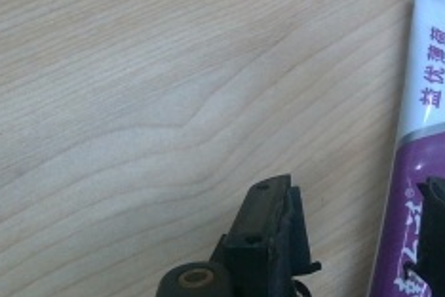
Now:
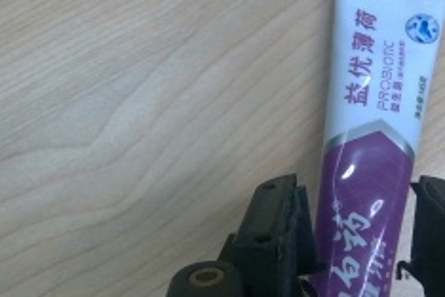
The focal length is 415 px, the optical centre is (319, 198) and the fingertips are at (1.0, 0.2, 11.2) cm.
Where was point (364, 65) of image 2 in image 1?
[437, 73]
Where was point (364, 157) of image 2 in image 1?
[434, 152]
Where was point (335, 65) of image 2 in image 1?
[411, 72]
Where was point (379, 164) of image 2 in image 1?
out of view
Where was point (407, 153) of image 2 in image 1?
out of view
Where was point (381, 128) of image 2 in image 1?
out of view
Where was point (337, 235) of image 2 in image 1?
[409, 219]
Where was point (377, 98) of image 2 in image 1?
out of view
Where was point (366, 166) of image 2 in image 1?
[435, 160]
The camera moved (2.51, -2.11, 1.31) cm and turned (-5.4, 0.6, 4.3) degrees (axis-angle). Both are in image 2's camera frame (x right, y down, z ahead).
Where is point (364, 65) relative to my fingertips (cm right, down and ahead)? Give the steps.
Match in image 1: (437, 73)
Lens distortion: small
Without the rotation = (437, 73) rotated by (5.4, -0.6, -4.3) degrees = (425, 21)
Parallax in x = 425 - 364 = 61 px
Pixels from centre = 425 - 319 = 106 px
Depth = (focal length * move right - pixels from centre * move ahead) / parallax = (415 * 2.51 - 106 * 1.31) / 61 = (1041.65 - 138.86) / 61 = 902.79 / 61 = 14.8 cm
Right of the camera = (x - centre x) * depth / focal length = (364 - 319) * 14.8 / 415 = 1.6 cm
Down from the camera = (y - centre y) * depth / focal length = (65 - 198) * 14.8 / 415 = -4.7 cm
Offset = (right, down, depth) - fingertips = (1.6, -4.7, 14.8) - (1.0, 0.2, 11.2) = (0.6, -4.9, 3.6) cm
Between the fingers? no
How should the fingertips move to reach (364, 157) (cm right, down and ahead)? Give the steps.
Match in image 1: (434, 152)
Lens distortion: small
Without the rotation = (434, 152) rotated by (5.4, -0.6, -4.3) degrees = (426, 104)
Parallax in x = 426 - 364 = 62 px
Pixels from centre = 426 - 319 = 107 px
Depth = (focal length * move right - pixels from centre * move ahead) / parallax = (415 * 2.51 - 107 * 1.31) / 62 = (1041.65 - 140.17) / 62 = 901.48 / 62 = 14.5 cm
Right of the camera = (x - centre x) * depth / focal length = (364 - 319) * 14.5 / 415 = 1.6 cm
Down from the camera = (y - centre y) * depth / focal length = (157 - 198) * 14.5 / 415 = -1.4 cm
Offset = (right, down, depth) - fingertips = (1.6, -1.4, 14.5) - (1.0, 0.2, 11.2) = (0.6, -1.6, 3.3) cm
Between the fingers? no
